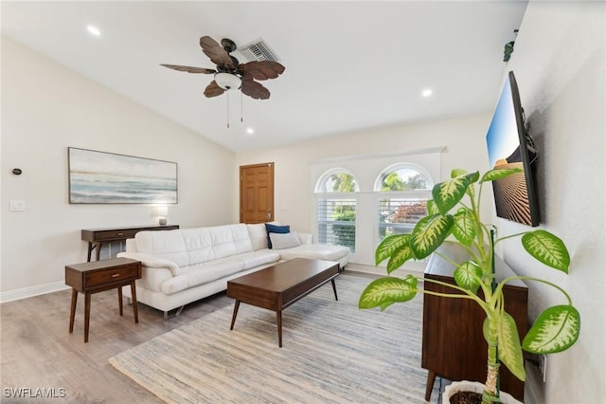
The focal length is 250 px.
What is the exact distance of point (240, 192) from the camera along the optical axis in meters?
6.16

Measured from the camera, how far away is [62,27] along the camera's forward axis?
2969 mm

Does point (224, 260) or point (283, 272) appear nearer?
point (283, 272)

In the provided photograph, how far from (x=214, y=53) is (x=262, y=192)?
3.79 metres

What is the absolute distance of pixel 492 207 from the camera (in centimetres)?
344

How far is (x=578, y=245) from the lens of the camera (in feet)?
3.21

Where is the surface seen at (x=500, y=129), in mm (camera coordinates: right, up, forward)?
(1323, 485, 1707)

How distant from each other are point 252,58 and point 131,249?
105 inches

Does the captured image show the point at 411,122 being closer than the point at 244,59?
No

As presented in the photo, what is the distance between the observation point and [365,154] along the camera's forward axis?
4.50 m

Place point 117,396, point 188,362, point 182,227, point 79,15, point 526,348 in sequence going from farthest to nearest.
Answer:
1. point 182,227
2. point 79,15
3. point 188,362
4. point 117,396
5. point 526,348

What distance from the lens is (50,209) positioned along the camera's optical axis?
3566 mm

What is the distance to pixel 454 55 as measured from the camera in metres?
2.52

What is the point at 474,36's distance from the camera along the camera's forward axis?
89.3 inches

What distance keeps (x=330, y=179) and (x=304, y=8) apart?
3.19 metres

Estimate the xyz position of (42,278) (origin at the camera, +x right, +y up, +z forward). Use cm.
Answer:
(-359, -105, 350)

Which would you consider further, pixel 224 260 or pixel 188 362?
pixel 224 260

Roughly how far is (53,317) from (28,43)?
343 centimetres

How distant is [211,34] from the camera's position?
2.67m

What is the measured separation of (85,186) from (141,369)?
10.8 ft

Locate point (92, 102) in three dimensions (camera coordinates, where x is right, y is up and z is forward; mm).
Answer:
(-3248, 1526, 3928)

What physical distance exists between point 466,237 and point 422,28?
2136 mm

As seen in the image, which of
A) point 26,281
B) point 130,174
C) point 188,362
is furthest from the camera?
point 130,174
